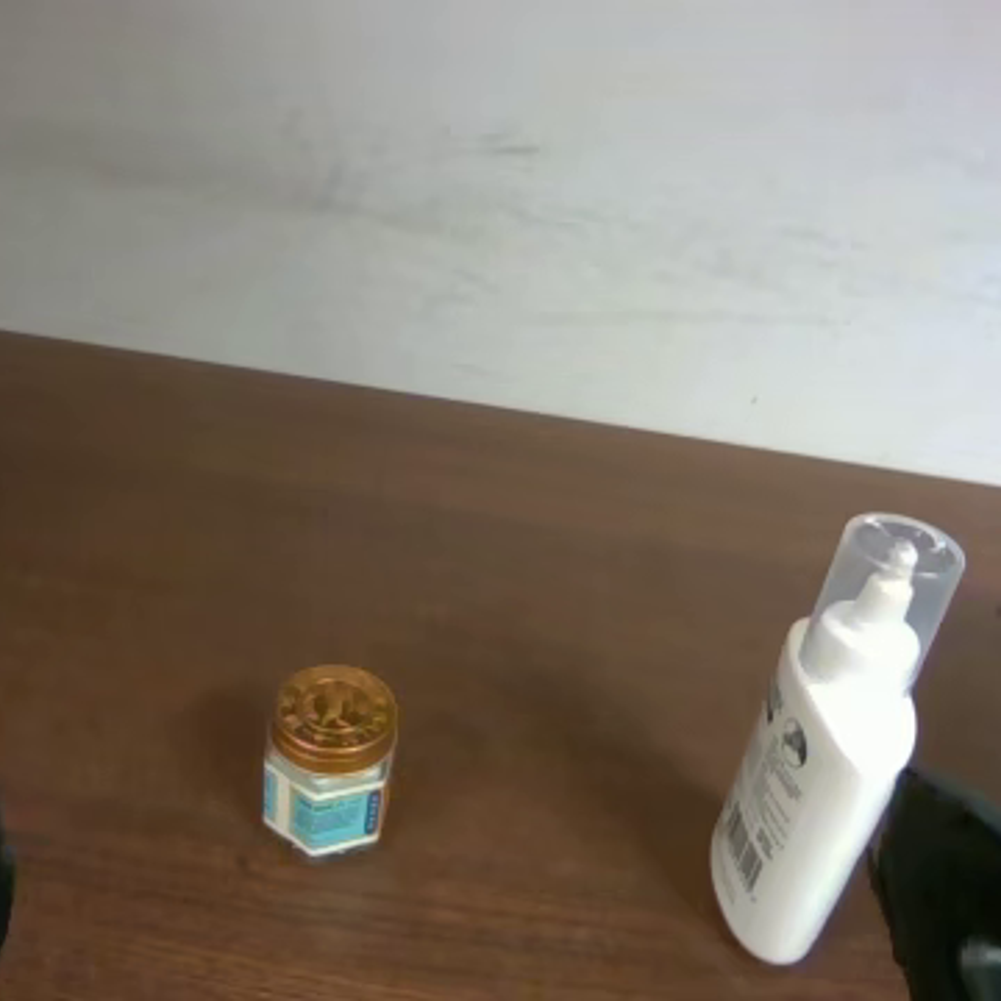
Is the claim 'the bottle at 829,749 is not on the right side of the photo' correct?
No.
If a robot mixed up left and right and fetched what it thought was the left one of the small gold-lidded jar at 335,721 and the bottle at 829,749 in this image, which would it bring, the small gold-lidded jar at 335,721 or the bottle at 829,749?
The bottle.
